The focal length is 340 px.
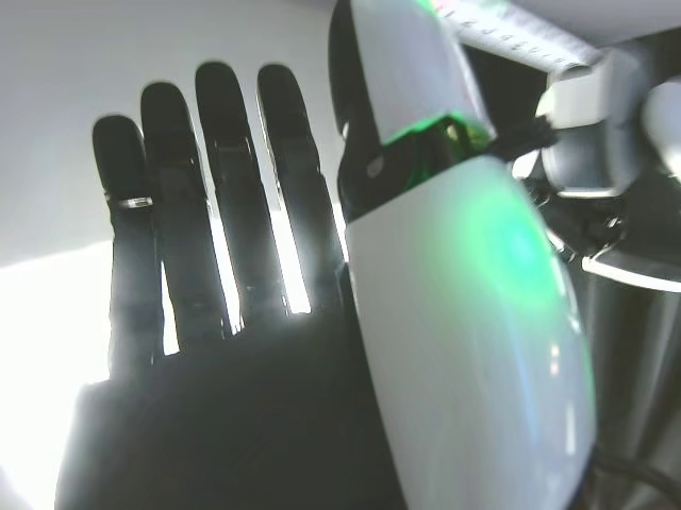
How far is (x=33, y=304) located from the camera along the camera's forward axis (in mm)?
225

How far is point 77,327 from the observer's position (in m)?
0.243

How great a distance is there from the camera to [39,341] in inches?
9.08

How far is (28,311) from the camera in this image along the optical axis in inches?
8.82

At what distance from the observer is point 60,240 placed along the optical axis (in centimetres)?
22.9

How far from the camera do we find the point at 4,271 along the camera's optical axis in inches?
8.40

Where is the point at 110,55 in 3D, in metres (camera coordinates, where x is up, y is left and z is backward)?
(0.154, 0.164, -0.227)

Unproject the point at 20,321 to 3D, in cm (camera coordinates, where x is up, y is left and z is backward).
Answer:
(-3.3, 22.3, -22.2)

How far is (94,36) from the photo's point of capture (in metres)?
0.219

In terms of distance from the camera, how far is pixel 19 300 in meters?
0.220

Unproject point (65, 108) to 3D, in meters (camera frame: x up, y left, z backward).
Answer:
(0.112, 0.188, -0.218)

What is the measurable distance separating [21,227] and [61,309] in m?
0.061

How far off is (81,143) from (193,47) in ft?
0.369

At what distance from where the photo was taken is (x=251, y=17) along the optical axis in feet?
0.906
